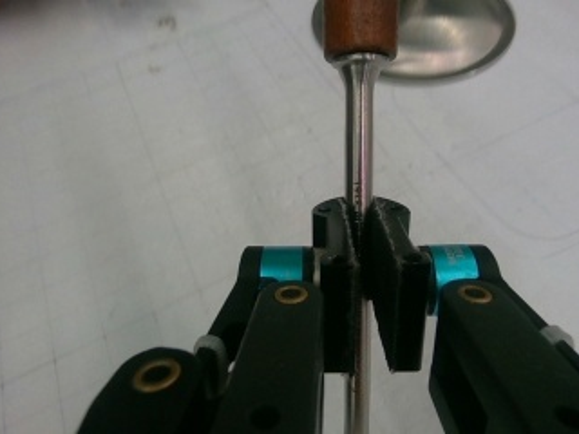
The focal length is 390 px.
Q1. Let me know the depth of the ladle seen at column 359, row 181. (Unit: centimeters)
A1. 10.5 cm.

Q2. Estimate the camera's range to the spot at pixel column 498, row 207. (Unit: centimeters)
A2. 20.3 cm.

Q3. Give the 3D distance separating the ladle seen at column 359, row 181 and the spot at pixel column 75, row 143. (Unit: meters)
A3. 0.227 m.

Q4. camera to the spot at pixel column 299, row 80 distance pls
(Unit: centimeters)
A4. 27.0 cm.

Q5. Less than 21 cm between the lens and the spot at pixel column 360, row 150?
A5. Yep.

